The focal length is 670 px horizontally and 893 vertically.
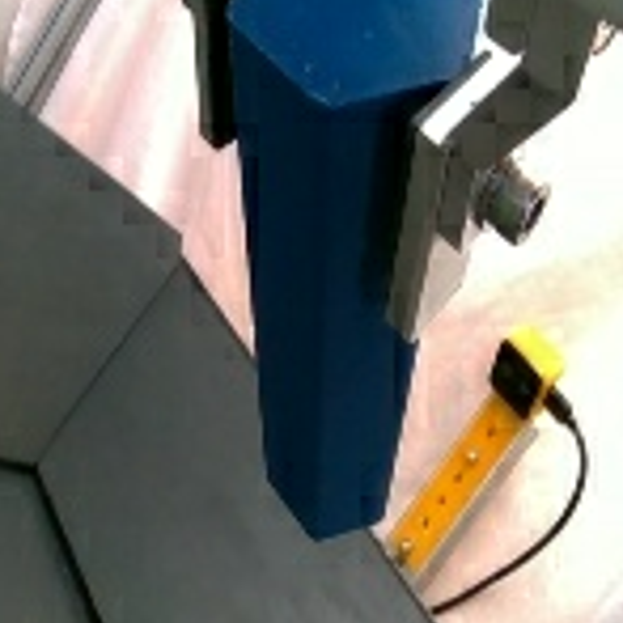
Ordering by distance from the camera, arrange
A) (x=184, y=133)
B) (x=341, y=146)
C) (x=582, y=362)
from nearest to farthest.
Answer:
(x=341, y=146)
(x=582, y=362)
(x=184, y=133)

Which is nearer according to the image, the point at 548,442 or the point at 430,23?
the point at 430,23

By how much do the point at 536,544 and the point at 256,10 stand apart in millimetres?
487

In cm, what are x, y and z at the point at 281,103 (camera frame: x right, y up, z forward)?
(-0.6, 3.0, 12.7)

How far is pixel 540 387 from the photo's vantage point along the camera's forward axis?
1.696 ft

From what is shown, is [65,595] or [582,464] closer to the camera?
[65,595]

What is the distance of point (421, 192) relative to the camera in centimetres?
12.3

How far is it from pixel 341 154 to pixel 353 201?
11 millimetres

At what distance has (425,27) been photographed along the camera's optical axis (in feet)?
0.414

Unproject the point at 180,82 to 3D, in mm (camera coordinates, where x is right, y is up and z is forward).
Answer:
(-175, 228, 879)

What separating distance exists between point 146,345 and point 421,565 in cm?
28.1

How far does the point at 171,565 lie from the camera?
479 mm

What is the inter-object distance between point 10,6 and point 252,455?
0.745 meters

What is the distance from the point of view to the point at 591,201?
2.006ft

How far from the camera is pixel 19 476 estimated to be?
500 mm

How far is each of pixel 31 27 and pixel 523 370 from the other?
0.837 m

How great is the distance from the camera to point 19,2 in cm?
99.7

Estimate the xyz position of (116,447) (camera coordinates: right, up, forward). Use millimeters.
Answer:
(-158, -83, 531)

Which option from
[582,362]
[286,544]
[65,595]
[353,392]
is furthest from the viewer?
[582,362]

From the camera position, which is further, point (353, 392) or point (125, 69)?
point (125, 69)

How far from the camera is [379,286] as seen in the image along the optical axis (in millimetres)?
154

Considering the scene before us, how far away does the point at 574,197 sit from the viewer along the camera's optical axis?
2.021 feet
